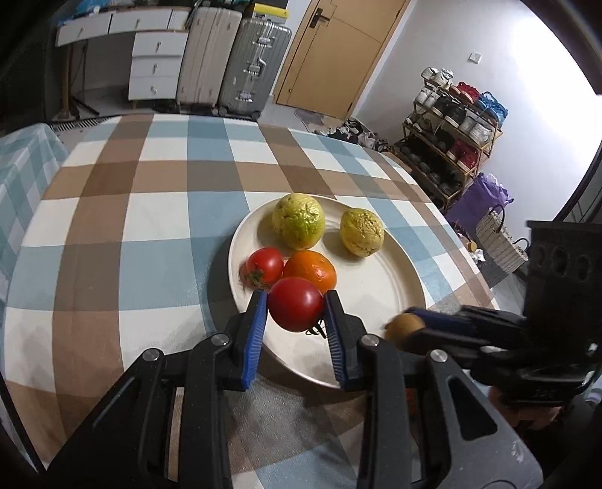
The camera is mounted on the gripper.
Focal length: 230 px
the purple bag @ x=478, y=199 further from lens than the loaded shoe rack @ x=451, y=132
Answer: No
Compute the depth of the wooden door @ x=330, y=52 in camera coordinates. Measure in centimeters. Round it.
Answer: 165 cm
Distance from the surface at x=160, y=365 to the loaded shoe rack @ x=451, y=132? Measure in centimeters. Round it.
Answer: 183 cm
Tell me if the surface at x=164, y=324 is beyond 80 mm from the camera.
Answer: Yes
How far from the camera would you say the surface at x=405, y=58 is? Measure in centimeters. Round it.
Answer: 158 cm
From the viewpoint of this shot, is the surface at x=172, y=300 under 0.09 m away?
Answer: No
